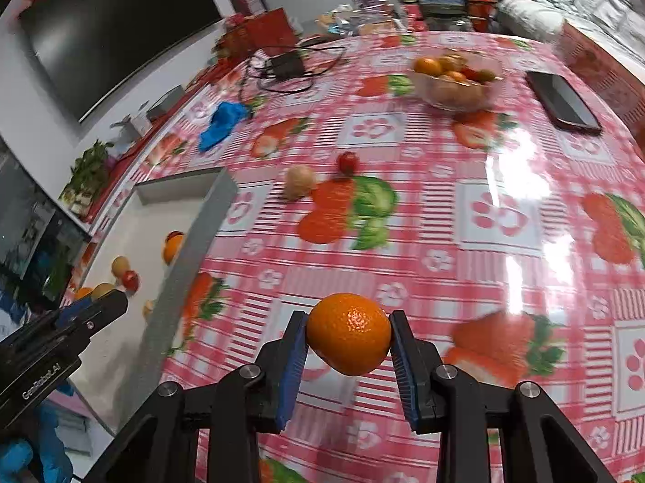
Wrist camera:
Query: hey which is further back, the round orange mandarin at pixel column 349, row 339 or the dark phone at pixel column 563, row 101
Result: I'd go with the dark phone.
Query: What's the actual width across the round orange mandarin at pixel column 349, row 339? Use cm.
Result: Best guess: 3.4 centimetres.
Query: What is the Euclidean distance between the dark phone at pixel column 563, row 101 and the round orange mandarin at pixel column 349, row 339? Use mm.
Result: Best guess: 392 millimetres.
